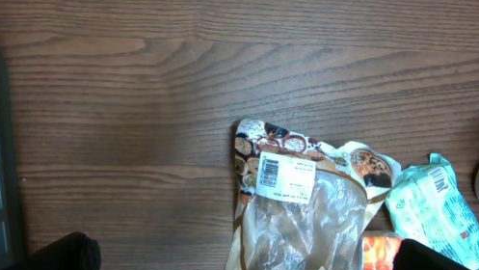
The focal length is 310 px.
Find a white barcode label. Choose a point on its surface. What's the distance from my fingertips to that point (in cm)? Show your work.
Where the fingertips would meet: at (241, 252), depth: about 9.5 cm
White barcode label: at (286, 173), depth: about 27.0 cm
Forward = object depth - fingertip depth = 27.0 - 9.5 = 17.5 cm
Right of the fingertips: about 3.7 cm
Down from the fingertips: about -0.7 cm
Distance = sqrt(forward^2 + right^2 + down^2) = sqrt(17.5^2 + 3.7^2 + (-0.7)^2) = 17.9 cm
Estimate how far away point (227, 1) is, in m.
0.305
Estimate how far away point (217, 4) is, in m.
0.305
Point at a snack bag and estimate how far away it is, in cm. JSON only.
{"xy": [432, 216], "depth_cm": 31.3}
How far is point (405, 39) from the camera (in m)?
0.324
